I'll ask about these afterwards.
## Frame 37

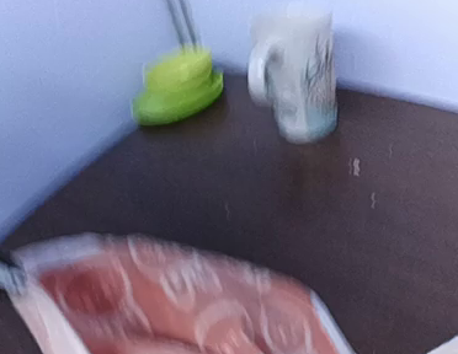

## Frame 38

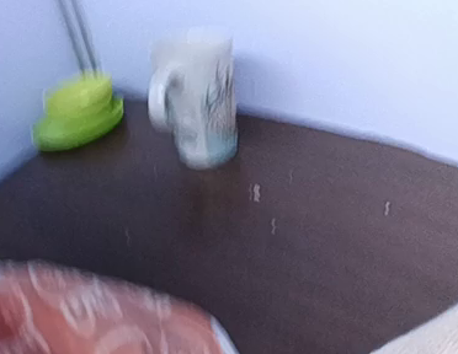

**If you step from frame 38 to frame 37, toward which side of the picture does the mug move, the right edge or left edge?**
Right edge

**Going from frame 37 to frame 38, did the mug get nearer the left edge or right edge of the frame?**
Left edge

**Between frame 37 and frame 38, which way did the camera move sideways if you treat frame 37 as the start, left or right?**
Right

